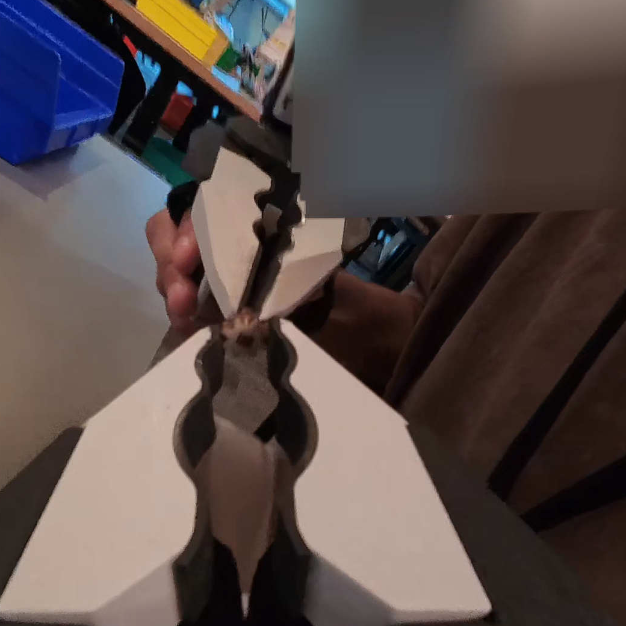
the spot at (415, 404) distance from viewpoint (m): 0.307
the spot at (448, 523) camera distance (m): 0.075
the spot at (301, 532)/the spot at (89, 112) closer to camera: spot at (301, 532)
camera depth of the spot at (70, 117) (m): 0.452
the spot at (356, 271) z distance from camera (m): 4.545
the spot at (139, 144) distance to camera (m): 1.765
